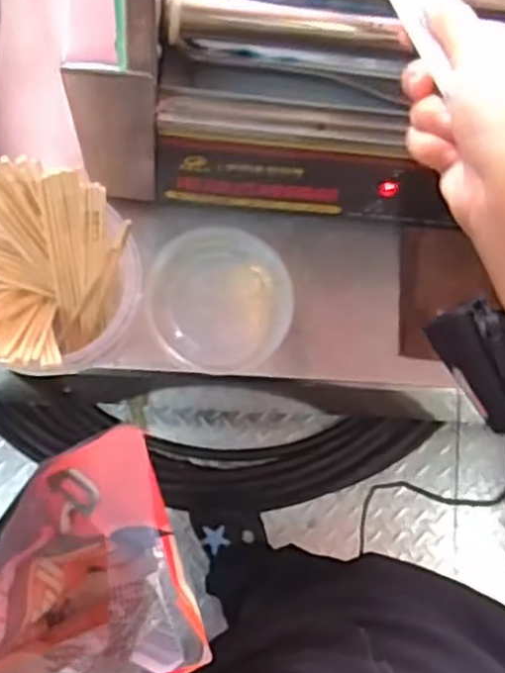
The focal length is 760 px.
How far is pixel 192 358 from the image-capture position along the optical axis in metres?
0.621

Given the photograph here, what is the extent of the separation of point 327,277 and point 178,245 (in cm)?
13.1

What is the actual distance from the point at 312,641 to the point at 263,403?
2.793 ft

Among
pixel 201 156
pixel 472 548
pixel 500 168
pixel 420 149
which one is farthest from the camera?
pixel 472 548

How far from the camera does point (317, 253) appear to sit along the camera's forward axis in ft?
2.166

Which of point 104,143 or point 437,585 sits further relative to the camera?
point 437,585

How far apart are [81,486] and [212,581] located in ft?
2.544

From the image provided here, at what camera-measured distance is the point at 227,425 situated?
1.377 metres

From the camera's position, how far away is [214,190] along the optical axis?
595mm

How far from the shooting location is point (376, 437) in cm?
135.4

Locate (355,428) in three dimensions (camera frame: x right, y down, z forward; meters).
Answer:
(0.187, 0.168, 1.369)

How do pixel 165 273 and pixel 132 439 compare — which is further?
pixel 165 273

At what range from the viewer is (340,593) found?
0.613 metres

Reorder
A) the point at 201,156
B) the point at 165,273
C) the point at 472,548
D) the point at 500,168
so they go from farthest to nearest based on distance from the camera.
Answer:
the point at 472,548 → the point at 165,273 → the point at 201,156 → the point at 500,168

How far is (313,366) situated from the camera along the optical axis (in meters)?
0.661

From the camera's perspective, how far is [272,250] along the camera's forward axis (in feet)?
2.052

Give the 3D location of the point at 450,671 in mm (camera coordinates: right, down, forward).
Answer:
(122, 208, 453)

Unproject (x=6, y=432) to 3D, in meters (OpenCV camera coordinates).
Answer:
(-0.433, 0.169, 1.306)

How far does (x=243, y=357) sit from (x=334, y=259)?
0.115 metres

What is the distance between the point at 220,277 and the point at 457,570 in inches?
38.30

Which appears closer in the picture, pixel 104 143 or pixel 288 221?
pixel 104 143

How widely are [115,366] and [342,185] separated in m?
0.228

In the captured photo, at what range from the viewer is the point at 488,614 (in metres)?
0.591
